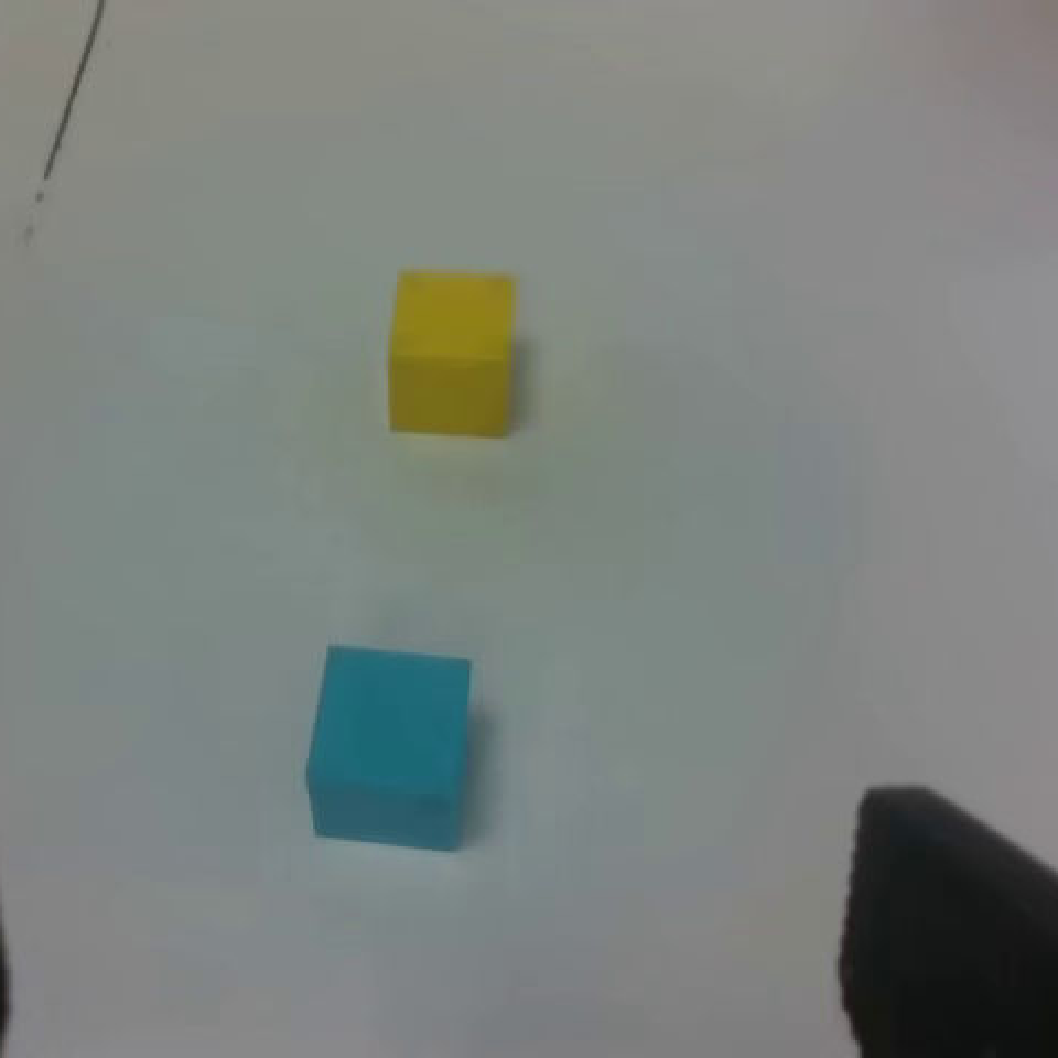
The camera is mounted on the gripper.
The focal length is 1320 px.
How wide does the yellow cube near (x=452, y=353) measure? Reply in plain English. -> About 4.0 cm.
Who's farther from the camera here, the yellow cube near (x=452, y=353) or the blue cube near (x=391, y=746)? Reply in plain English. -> It's the yellow cube.
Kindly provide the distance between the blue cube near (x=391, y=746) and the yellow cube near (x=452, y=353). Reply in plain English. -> Best guess: 14.5 cm.
